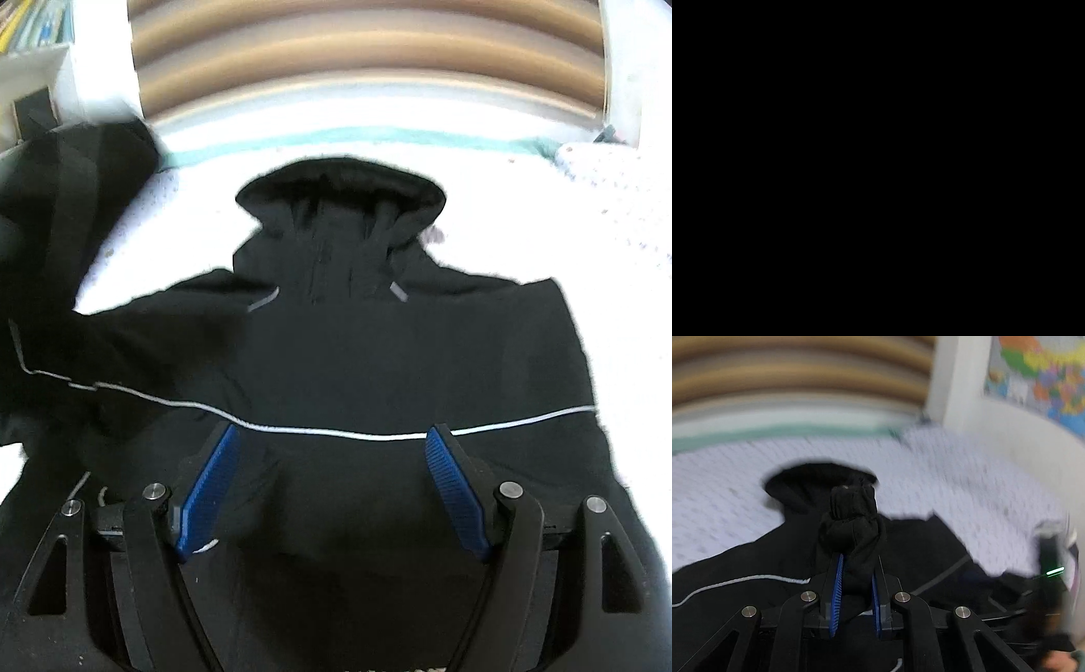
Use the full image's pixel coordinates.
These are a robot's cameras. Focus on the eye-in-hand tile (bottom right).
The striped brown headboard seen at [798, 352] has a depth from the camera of 58.9 cm.
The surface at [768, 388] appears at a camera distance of 61.6 cm.
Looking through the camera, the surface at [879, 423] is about 104.3 cm away.
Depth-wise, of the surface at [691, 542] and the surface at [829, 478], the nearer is the surface at [691, 542].
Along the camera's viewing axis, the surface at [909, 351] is 82.8 cm out.
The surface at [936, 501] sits 63.6 cm from the camera.
